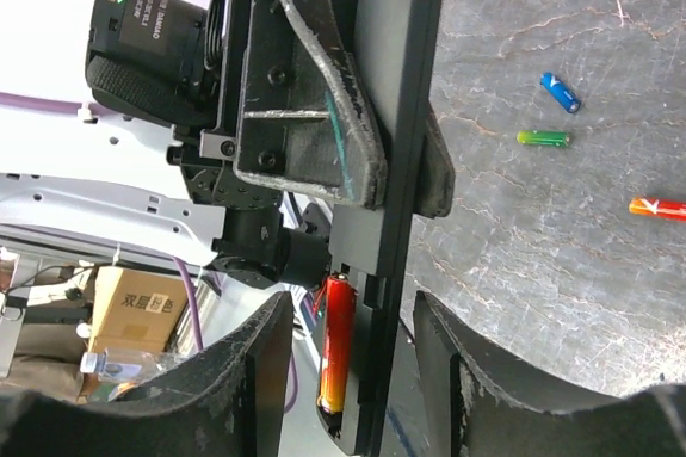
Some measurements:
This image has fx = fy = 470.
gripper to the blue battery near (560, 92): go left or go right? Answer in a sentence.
From the hand's current position, the blue battery near (560, 92) is to the right.

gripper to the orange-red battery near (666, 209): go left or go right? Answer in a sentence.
From the hand's current position, the orange-red battery near (666, 209) is to the right.

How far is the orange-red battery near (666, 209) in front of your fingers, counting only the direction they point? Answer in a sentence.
The orange-red battery near (666, 209) lies ahead of the gripper tips, along the gripper axis, by 0.099 metres.

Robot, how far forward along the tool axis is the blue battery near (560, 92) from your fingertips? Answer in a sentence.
The along-axis distance from the fingertips to the blue battery near (560, 92) works out to 0.220 metres.

